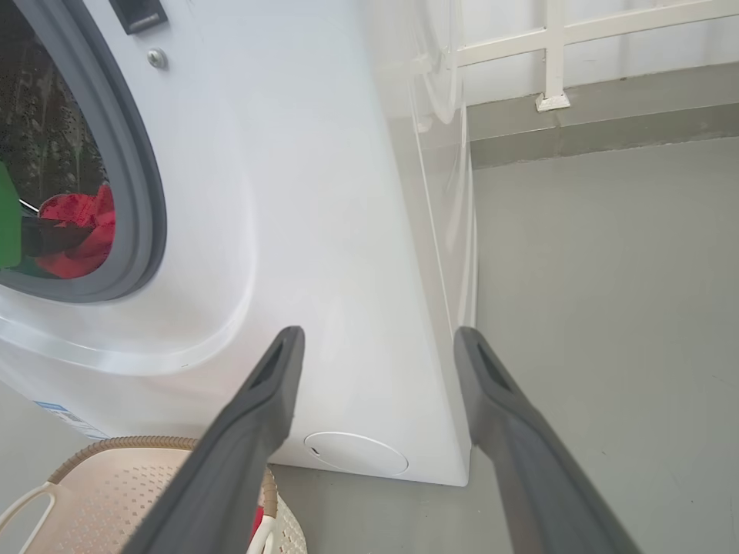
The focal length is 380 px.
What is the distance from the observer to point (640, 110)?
74.1 cm

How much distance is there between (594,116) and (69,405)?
3.375 ft

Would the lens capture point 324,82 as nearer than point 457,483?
Yes

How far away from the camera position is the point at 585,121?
764 mm

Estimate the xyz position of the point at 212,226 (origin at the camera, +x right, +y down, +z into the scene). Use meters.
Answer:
(-0.093, -0.030, 0.221)

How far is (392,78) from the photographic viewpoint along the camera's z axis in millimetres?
143

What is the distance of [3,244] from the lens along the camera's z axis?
0.248 meters

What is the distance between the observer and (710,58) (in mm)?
793

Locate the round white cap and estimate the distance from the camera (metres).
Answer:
(356,452), 0.358 metres

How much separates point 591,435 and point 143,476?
19.39 inches

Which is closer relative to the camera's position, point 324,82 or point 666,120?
point 324,82

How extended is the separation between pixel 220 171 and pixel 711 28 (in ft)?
3.590

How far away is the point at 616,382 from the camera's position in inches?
17.03

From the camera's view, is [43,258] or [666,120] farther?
[666,120]

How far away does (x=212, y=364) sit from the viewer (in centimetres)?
29.5

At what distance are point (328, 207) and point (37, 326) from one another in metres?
0.377

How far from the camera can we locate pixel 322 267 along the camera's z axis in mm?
198

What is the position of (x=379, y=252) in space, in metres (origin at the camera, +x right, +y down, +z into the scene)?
(0.005, -0.012, 0.184)
